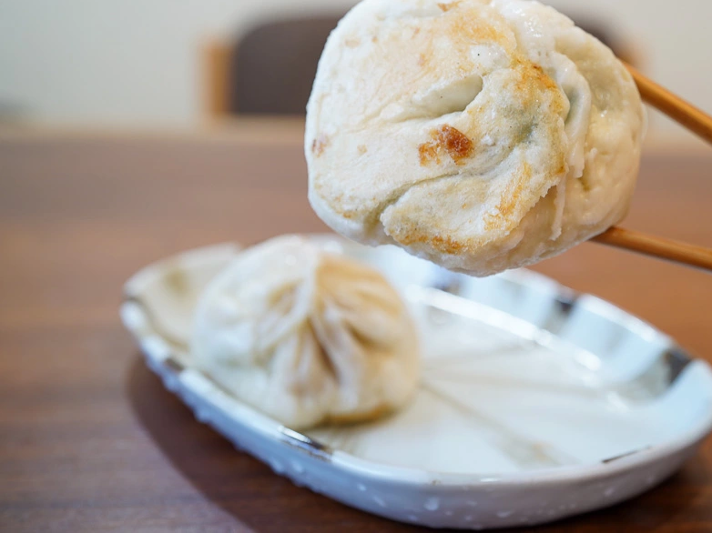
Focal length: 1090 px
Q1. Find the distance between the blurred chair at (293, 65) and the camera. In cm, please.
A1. 119.1 cm

